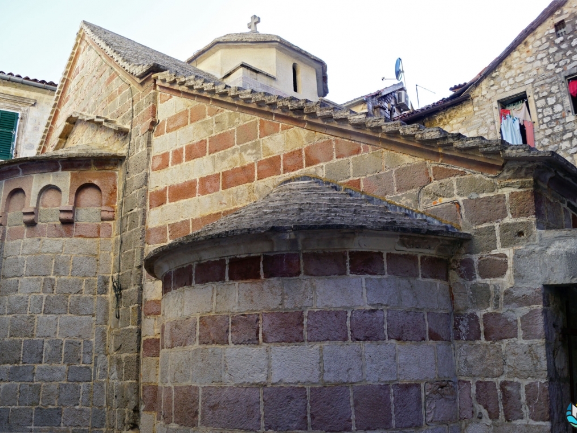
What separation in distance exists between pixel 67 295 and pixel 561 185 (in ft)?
18.1

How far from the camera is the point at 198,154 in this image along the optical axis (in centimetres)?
654

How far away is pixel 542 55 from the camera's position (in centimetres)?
1202

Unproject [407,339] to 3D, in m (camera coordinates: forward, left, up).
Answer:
(4.22, -0.90, -0.93)

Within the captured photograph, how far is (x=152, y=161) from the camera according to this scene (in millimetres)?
6918

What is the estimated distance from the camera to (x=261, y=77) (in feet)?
47.7

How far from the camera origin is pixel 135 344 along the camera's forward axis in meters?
6.20

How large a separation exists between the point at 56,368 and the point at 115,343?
0.76 metres

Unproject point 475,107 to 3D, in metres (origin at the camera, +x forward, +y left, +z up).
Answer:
(12.92, -4.31, 2.51)

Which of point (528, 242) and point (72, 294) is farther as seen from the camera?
point (72, 294)

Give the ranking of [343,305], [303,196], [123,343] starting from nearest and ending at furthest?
[343,305] → [303,196] → [123,343]

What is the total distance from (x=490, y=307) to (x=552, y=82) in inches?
358

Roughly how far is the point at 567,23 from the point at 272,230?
412 inches

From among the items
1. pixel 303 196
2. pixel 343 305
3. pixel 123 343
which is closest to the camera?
pixel 343 305

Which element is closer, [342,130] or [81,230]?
[342,130]

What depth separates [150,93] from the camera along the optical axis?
7236mm

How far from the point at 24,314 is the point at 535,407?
5.60 metres

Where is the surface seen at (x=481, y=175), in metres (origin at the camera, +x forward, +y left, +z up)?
(4.61, -1.59, 0.34)

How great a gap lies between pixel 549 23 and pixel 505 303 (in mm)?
9811

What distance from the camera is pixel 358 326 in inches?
162

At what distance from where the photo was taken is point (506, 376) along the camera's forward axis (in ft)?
13.7

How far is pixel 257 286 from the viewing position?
14.1 feet
